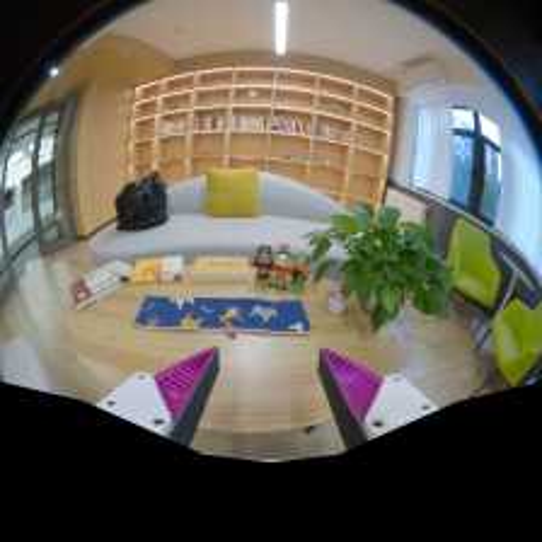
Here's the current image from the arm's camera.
**Question:** Along the viewing direction, how far away is the white sofa @ x=206, y=233, in centimeters? Format: JSON
**Answer:** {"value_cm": 119.5}

**Question:** Determine whether the wooden bookshelf @ x=262, y=127 or the potted green plant @ x=376, y=255 is closer to the camera. Format: JSON
**Answer:** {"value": "potted green plant"}

**Question:** Of the yellow cushion @ x=233, y=194 and the blue patterned rug @ x=221, y=313, which has the smaller depth? Format: JSON
**Answer:** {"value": "blue patterned rug"}

**Question:** Which is farther away in this picture, pixel x=151, y=158 or pixel x=119, y=211? Format: JSON
**Answer:** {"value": "pixel x=151, y=158"}

**Question:** Pixel x=257, y=240 or pixel x=240, y=412: which one is nearer the camera? Format: JSON
**Answer:** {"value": "pixel x=240, y=412"}

**Question:** Find the distance between pixel x=238, y=158 and the camera. I need it in centimeters. Format: JSON
**Answer:** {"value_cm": 256.9}

**Question:** From the camera's point of view, is pixel x=202, y=173 or pixel x=243, y=323 farther away? Format: JSON
**Answer:** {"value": "pixel x=202, y=173"}

